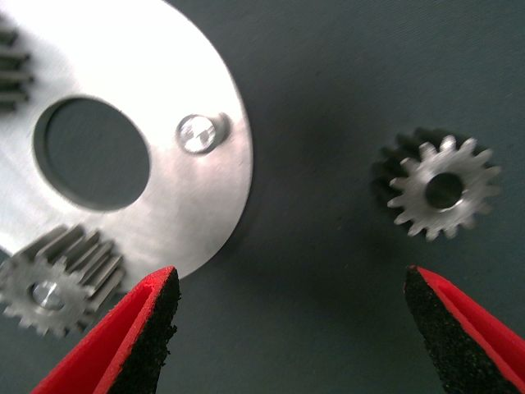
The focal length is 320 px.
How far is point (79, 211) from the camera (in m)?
0.145
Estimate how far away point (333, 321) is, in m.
0.172
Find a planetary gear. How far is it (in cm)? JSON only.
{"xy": [57, 281], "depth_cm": 12.4}
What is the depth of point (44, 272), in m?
0.122
